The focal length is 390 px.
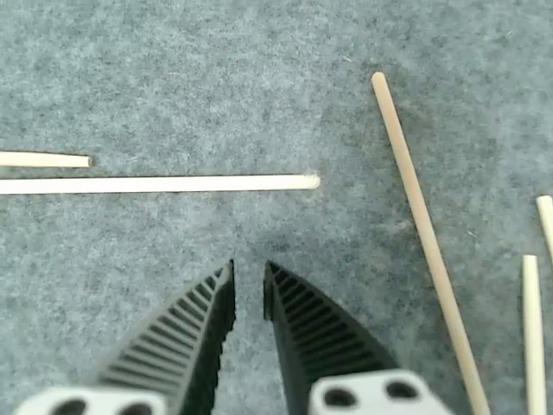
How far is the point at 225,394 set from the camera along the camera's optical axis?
17.2 cm

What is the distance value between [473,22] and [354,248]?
0.400ft

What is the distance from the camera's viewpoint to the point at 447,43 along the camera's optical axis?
0.612 ft

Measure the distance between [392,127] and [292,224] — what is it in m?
0.065

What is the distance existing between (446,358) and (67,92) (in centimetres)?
21.2

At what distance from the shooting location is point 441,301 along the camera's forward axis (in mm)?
176

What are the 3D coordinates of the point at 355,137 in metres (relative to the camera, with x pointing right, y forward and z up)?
(0.038, 0.184, 0.033)

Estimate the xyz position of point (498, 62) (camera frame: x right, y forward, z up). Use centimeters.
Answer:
(10.6, 18.6, 6.9)

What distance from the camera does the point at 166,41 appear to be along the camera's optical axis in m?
0.188

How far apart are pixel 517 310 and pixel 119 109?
20.4 centimetres

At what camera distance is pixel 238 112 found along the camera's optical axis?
0.185 meters

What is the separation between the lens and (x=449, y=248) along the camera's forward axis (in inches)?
7.03

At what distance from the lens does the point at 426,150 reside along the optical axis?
0.183 meters

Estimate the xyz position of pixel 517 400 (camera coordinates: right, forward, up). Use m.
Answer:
(0.108, 0.172, -0.085)

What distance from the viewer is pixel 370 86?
186mm

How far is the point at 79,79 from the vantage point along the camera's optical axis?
0.609 feet

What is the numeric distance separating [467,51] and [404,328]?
13.3 centimetres

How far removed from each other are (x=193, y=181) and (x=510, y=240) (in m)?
0.147
